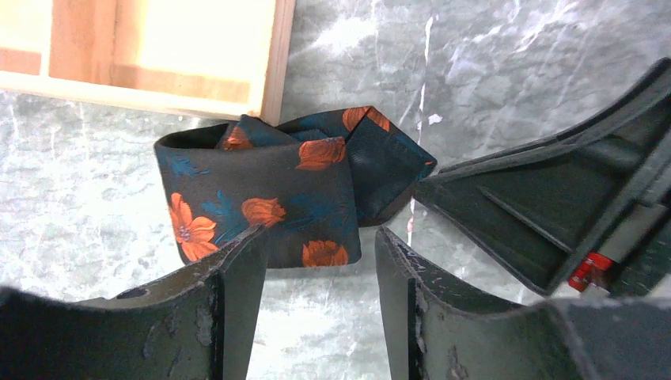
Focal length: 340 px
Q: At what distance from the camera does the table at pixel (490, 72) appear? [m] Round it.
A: The distance from the camera to the table at pixel (490, 72) is 0.21 metres.
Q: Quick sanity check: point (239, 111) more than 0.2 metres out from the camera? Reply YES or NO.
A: NO
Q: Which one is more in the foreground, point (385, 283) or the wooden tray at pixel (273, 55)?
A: Of the wooden tray at pixel (273, 55) and point (385, 283), the one nearer the lens is point (385, 283).
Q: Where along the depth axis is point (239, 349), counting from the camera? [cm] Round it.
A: The camera is separated from point (239, 349) by 11 centimetres.
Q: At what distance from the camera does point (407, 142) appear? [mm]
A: Point (407, 142) lies at roughly 214 millimetres from the camera.
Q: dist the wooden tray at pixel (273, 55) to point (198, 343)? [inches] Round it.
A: Straight-line distance, the wooden tray at pixel (273, 55) to point (198, 343): 6 inches.
